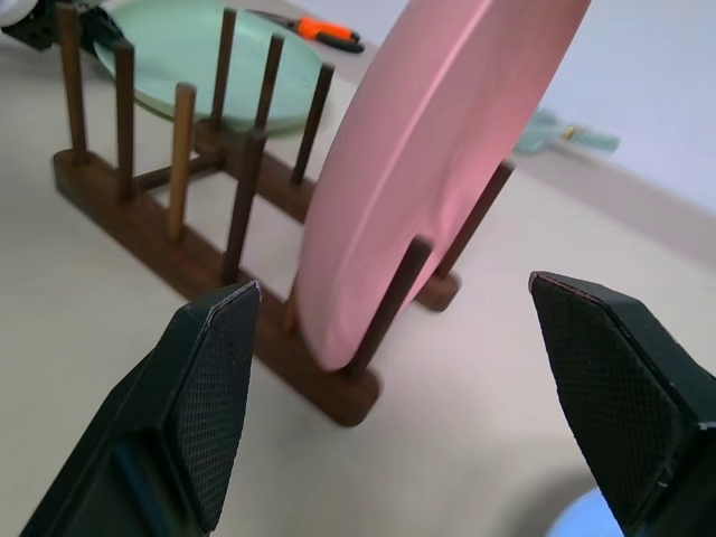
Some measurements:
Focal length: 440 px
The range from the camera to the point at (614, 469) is 71mm.
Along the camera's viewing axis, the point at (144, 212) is 230mm out.
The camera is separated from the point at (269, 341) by 198mm.
